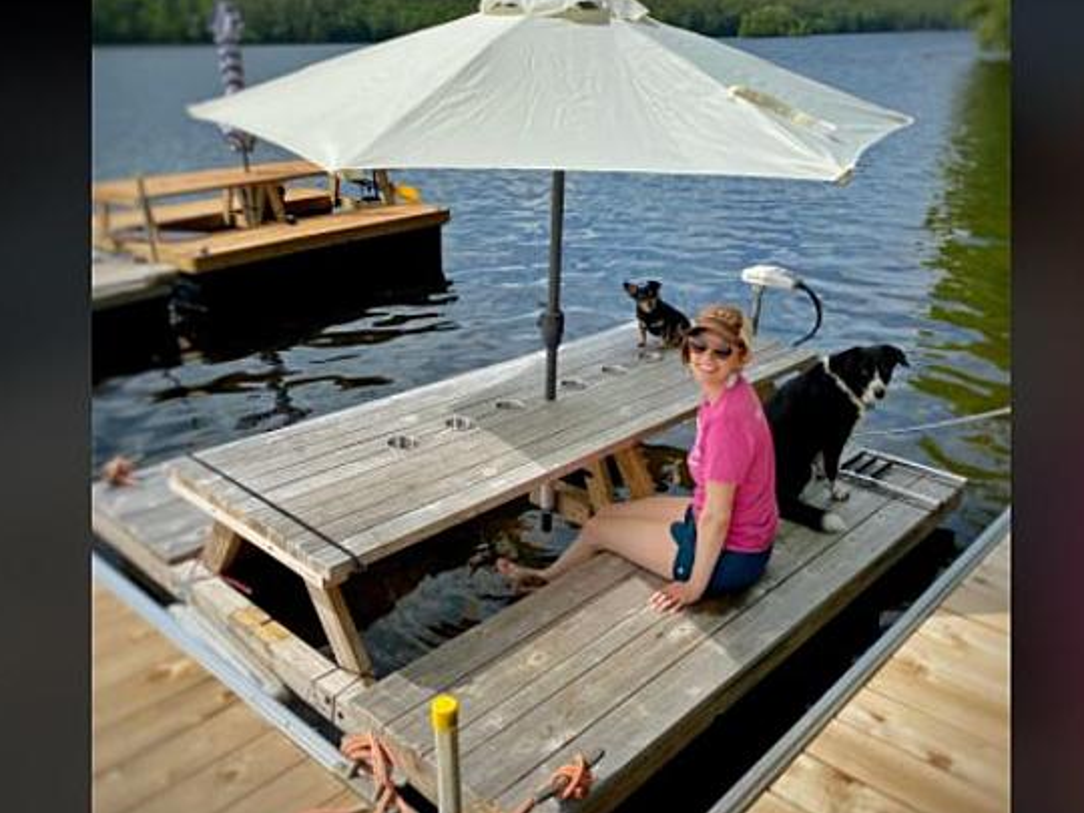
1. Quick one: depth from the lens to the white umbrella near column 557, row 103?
about 413 centimeters
